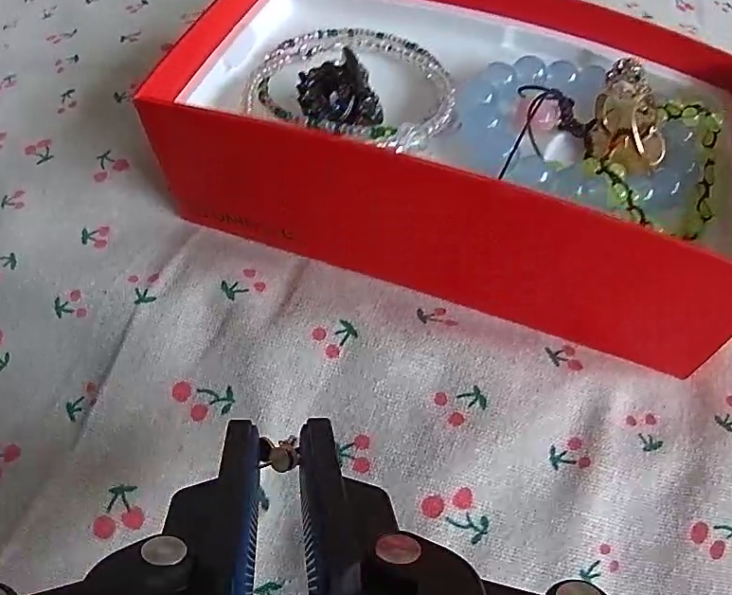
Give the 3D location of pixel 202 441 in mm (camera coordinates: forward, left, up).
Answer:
(153, 44, -40)

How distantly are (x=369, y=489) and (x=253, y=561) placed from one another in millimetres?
24

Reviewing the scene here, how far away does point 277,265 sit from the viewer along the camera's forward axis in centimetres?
17.9

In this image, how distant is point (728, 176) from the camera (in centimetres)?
14.9

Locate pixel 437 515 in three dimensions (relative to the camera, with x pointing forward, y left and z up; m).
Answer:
(0.144, -0.020, -0.056)

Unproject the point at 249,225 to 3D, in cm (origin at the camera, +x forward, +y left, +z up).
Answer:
(17.9, 3.6, 2.3)

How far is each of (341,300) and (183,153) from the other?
64 millimetres

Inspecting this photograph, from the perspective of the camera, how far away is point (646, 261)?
0.418ft

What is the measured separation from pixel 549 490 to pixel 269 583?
0.08m

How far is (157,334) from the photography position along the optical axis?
0.17 m

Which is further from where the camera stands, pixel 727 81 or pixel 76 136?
pixel 76 136

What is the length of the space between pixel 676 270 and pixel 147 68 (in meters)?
0.21

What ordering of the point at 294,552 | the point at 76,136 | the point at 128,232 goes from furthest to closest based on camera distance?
the point at 76,136 → the point at 128,232 → the point at 294,552

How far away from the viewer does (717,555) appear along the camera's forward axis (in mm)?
130

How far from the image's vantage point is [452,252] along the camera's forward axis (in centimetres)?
15.3

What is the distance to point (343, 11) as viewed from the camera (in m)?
0.19

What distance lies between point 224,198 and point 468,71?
87 millimetres

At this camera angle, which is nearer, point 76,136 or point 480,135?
point 480,135

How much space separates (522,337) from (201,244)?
0.342ft

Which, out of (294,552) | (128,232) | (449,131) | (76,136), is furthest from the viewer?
(76,136)

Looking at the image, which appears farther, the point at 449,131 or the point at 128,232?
the point at 128,232

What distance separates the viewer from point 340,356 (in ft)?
0.54

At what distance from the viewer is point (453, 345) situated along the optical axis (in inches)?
6.50
